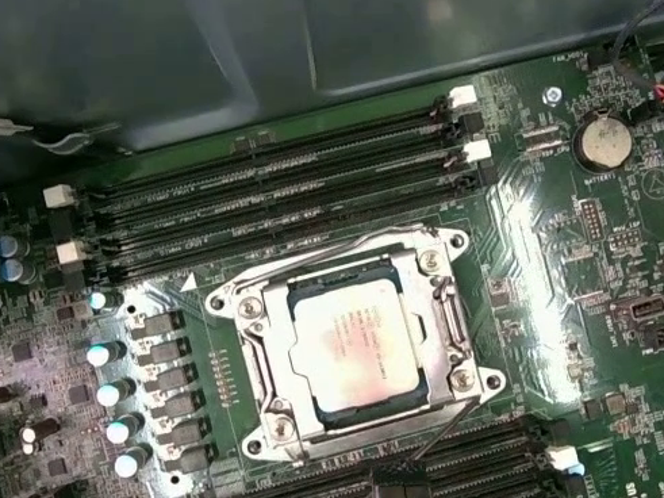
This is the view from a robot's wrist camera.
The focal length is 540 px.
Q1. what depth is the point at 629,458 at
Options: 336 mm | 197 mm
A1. 197 mm

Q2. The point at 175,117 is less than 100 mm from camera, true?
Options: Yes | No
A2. No

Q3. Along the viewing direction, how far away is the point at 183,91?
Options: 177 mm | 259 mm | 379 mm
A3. 177 mm

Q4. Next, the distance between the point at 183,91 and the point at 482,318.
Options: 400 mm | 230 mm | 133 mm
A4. 133 mm

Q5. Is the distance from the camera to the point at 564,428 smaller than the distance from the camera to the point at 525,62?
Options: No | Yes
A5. Yes

